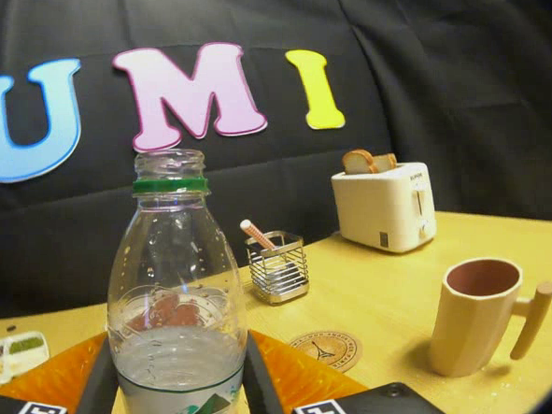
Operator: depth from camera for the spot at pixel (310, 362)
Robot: 10.9cm.
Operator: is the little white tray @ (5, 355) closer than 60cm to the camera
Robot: Yes.
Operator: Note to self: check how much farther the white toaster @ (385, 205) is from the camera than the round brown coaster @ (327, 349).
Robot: 24.7cm.
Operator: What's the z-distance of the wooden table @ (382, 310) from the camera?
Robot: 36.0cm.
